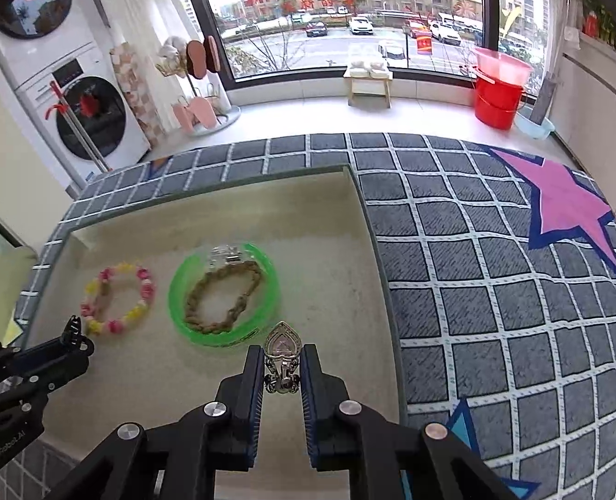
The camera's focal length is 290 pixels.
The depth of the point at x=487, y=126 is 1.333 metres.
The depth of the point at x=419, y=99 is 1.563 metres.
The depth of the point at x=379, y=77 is 1.371 metres.
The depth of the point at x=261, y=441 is 0.125 metres.
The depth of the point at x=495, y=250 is 0.184 metres.
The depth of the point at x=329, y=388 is 0.083 metres.
